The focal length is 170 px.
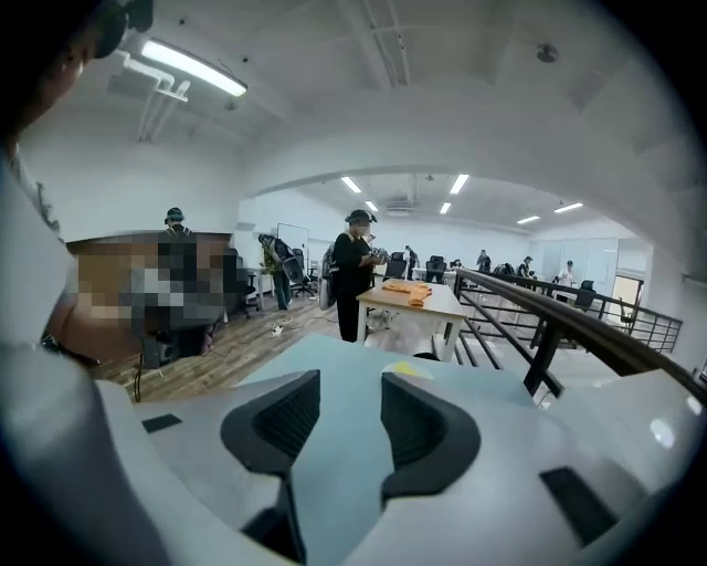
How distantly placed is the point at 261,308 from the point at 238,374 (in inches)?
66.41

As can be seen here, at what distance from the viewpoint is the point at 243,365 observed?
4.357 ft

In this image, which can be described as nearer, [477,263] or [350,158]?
[350,158]

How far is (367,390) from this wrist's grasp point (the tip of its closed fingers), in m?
0.361

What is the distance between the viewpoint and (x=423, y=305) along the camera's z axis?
114.6 centimetres

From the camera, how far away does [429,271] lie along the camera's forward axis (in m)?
3.859

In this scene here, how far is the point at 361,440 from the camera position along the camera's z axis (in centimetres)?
25.7

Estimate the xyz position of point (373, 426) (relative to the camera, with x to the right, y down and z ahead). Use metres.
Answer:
(0.038, 0.294, 0.290)

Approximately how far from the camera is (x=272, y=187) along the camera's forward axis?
2209 mm

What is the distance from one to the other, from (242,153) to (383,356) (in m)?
3.798

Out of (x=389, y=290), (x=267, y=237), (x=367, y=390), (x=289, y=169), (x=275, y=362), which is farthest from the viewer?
(x=267, y=237)

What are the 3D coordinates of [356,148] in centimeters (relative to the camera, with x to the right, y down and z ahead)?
(0.8, -165.6, 167.8)

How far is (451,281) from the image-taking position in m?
3.923

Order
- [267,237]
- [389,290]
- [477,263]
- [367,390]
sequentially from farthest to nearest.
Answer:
[477,263]
[267,237]
[389,290]
[367,390]

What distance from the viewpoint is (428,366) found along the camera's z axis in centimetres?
48.4

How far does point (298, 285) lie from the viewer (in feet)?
12.610

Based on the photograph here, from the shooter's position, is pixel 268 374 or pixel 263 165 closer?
pixel 268 374

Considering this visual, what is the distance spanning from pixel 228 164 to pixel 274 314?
8.919 ft

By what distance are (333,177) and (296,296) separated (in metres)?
2.546

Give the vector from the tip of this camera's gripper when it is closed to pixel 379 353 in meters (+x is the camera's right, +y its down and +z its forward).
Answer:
(0.091, 0.183, 0.455)

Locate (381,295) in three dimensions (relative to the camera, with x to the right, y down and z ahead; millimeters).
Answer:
(211, 77, 1338)

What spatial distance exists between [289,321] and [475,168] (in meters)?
3.075

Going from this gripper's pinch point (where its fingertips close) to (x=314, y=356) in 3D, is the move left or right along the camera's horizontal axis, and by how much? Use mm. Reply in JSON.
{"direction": "left", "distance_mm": 130}

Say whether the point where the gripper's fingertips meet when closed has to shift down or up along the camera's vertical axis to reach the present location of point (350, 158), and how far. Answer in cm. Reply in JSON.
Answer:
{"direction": "up", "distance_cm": 159.3}

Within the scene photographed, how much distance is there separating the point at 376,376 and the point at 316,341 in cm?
27.0

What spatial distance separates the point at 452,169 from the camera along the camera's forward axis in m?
1.470
